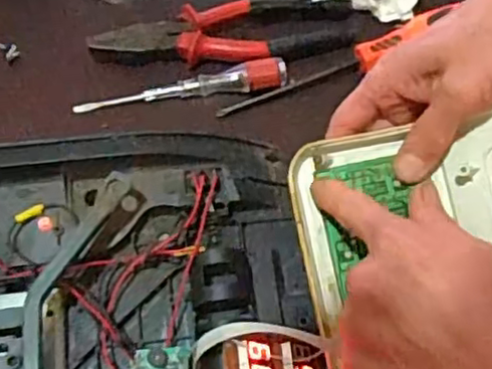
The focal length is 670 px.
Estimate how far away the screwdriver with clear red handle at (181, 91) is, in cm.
52.3
